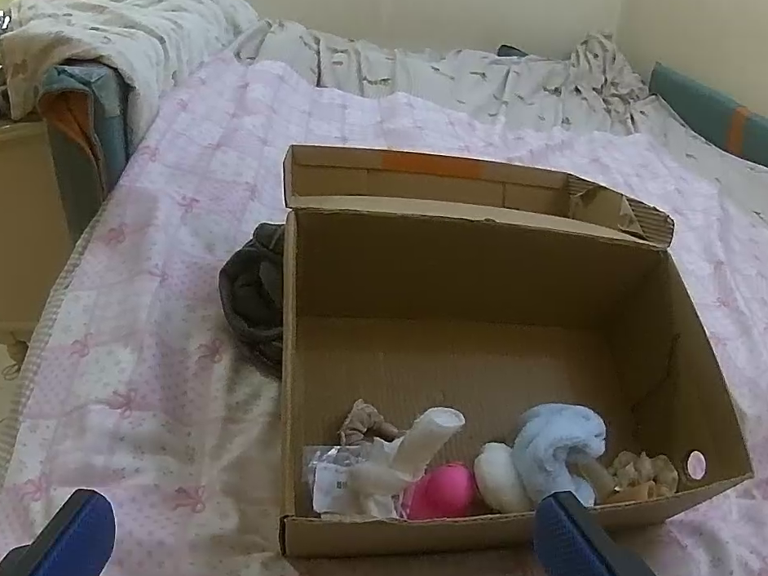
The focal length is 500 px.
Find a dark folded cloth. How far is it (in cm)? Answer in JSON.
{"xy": [253, 295], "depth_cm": 39.4}
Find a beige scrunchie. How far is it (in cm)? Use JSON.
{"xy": [644, 472], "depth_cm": 29.0}
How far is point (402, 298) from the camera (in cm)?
36.1
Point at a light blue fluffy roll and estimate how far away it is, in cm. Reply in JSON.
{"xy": [562, 448], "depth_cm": 25.2}
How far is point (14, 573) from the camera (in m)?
0.071
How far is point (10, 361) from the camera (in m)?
1.072
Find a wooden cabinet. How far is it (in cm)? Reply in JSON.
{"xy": [12, 206], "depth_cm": 73.7}
